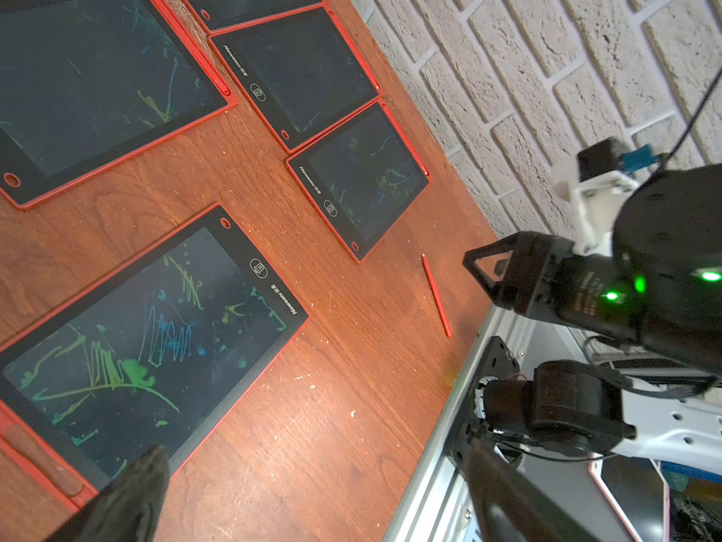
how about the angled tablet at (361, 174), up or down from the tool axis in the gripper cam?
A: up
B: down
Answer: A
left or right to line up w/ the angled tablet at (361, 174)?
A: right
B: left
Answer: A
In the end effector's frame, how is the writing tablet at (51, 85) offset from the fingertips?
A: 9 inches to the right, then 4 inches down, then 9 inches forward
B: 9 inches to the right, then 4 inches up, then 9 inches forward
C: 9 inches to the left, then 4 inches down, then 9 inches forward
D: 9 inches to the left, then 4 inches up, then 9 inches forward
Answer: D
